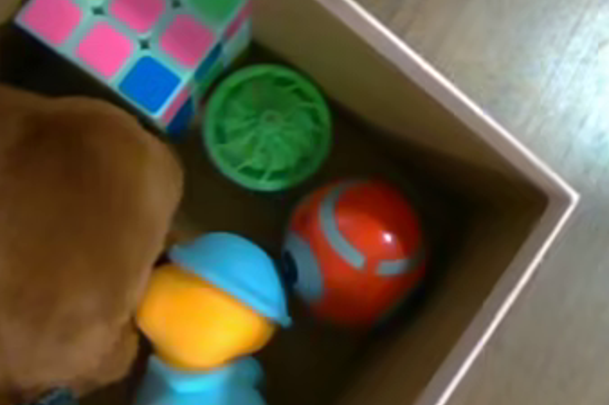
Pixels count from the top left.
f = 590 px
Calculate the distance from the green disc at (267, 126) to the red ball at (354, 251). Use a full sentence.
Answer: The direct distance between the green disc at (267, 126) and the red ball at (354, 251) works out to 6.2 centimetres.
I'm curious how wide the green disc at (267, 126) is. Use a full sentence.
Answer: The width across the green disc at (267, 126) works out to 5.3 centimetres.
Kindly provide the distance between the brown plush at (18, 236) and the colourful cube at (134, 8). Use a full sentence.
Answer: From the brown plush at (18, 236) to the colourful cube at (134, 8) it is 8.6 centimetres.
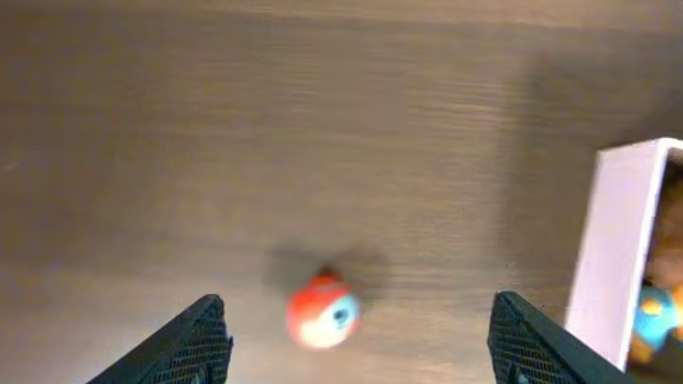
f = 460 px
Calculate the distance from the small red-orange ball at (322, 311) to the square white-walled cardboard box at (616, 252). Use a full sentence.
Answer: The direct distance between the small red-orange ball at (322, 311) and the square white-walled cardboard box at (616, 252) works out to 23.8 centimetres.
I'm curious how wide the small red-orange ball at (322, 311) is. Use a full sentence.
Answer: The width across the small red-orange ball at (322, 311) works out to 6.3 centimetres.
